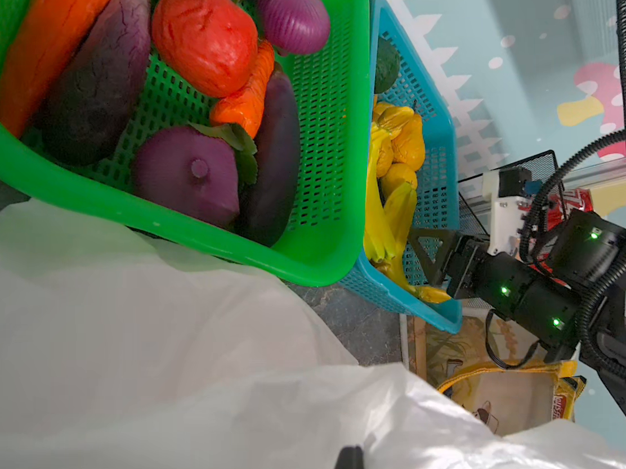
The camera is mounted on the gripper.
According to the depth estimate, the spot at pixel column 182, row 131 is 27.5 centimetres from the camera.
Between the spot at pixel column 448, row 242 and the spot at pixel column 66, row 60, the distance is 34.9 centimetres.
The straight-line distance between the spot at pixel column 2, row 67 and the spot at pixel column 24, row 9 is 3.8 centimetres.
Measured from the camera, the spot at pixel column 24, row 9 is 25.7 centimetres away.
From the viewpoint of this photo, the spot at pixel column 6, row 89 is 24.3 centimetres away.
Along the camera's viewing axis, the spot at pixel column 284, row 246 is 34.3 centimetres out.
